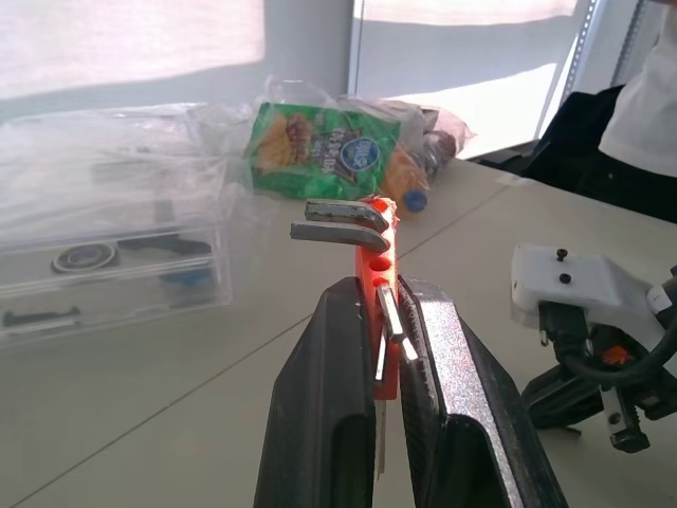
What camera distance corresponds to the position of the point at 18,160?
0.389 metres

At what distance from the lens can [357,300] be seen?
0.080 m

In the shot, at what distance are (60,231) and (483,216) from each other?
46.3cm

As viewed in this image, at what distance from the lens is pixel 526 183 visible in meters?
0.680

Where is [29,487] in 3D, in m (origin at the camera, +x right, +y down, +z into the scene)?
(-0.162, 0.122, 0.218)

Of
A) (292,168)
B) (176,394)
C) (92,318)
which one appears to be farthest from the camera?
(292,168)

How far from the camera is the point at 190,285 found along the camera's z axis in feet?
1.130

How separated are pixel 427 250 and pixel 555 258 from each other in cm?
23.7

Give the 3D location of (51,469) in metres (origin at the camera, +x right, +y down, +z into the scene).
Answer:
(-0.157, 0.118, 0.227)

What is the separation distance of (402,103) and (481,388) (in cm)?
68.5

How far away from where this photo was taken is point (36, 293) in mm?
308

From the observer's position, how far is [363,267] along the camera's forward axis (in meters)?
0.088

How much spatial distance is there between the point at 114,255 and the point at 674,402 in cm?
36.2

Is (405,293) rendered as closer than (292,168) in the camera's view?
Yes

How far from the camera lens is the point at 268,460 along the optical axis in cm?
6.1

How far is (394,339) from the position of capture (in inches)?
2.91

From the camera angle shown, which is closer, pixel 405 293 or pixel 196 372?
pixel 405 293

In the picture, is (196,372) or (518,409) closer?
(518,409)

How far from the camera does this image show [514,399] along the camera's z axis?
6.4cm

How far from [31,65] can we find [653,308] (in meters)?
0.769

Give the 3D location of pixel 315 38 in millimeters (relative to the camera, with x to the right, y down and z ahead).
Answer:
(-48, -491, 933)

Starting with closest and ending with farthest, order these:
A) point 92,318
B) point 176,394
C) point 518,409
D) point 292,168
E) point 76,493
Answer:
point 518,409, point 76,493, point 176,394, point 92,318, point 292,168

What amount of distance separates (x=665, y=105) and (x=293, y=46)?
70.4cm
